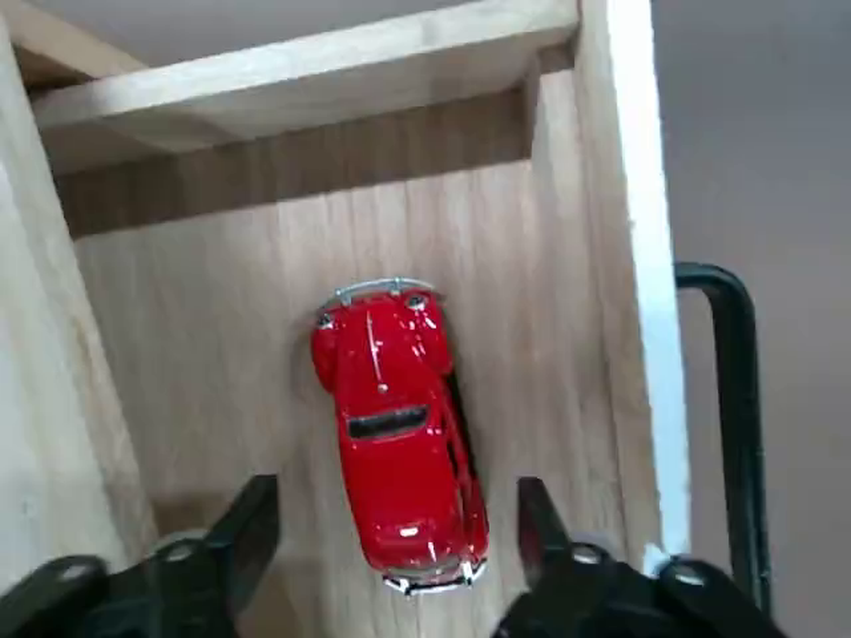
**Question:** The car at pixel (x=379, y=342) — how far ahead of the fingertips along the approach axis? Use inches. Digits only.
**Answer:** 0.9

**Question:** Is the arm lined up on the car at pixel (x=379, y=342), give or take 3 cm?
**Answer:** No

